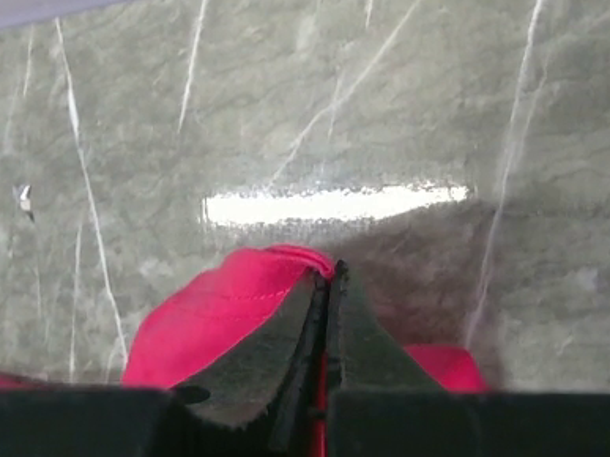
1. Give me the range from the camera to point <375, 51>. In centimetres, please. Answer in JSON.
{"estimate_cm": 24.0}
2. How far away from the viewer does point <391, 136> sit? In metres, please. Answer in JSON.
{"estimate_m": 0.241}
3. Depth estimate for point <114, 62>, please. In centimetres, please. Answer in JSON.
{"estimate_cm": 30.1}
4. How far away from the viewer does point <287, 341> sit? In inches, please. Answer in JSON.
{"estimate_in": 3.8}
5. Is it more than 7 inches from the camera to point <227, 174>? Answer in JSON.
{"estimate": true}
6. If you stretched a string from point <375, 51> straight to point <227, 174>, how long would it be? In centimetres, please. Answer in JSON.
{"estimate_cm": 8.6}
